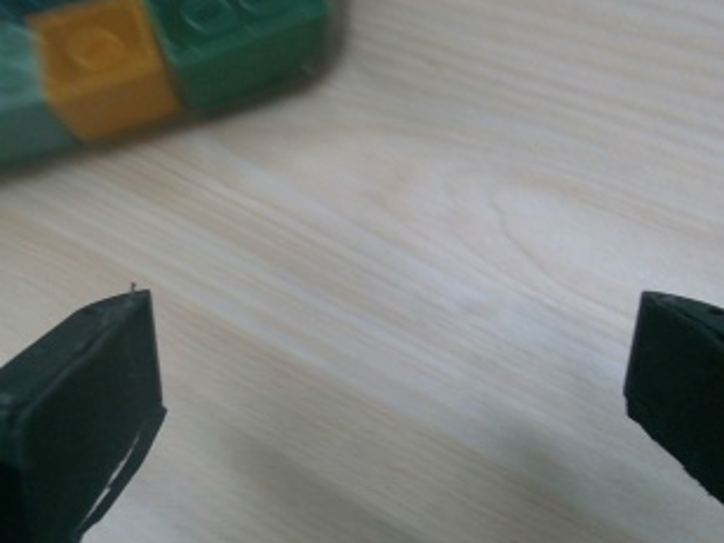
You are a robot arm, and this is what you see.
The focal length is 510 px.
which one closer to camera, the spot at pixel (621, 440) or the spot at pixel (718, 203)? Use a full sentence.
When the spot at pixel (621, 440) and the spot at pixel (718, 203) are compared by distance to the camera, the closer is the spot at pixel (621, 440).

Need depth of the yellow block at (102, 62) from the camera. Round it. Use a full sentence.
In this image, the depth of the yellow block at (102, 62) is roughly 14 cm.

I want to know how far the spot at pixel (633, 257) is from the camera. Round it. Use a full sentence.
The z-distance from the camera to the spot at pixel (633, 257) is 14 cm.

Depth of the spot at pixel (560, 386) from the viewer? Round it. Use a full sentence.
The spot at pixel (560, 386) appears at a camera distance of 12 cm.

